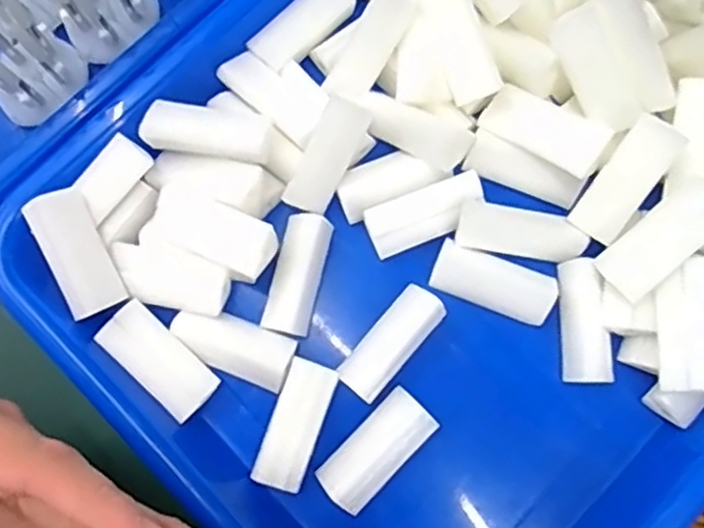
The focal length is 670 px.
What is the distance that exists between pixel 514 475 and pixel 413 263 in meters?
0.087

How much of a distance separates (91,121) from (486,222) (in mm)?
155

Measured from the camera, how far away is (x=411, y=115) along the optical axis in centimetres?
25.5

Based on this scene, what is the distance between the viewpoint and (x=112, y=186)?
0.253 meters

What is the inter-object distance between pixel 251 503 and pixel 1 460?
9.9 centimetres

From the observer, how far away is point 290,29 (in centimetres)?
26.5

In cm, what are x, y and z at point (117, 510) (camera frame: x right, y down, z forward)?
(-6.0, 6.3, 17.1)

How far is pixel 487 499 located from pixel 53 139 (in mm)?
211

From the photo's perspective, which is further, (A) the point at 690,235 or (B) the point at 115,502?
(A) the point at 690,235

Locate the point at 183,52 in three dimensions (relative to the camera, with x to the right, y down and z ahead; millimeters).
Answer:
(-65, -81, 255)

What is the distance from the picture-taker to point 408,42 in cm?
25.1

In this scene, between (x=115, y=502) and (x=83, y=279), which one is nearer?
(x=115, y=502)

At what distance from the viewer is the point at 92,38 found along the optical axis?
281mm

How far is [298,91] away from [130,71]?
6.5 centimetres

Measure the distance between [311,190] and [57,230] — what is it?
9.3cm

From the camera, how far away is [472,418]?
0.253 meters

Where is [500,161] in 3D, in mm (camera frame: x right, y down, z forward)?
(58, -40, 261)

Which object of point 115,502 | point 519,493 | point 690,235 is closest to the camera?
point 115,502

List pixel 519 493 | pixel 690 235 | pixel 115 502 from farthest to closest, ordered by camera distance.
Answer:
pixel 519 493
pixel 690 235
pixel 115 502

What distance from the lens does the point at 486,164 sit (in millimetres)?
261

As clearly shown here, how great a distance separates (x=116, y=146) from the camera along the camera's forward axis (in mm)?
251

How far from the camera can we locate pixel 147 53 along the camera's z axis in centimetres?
26.0

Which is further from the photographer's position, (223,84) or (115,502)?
(223,84)
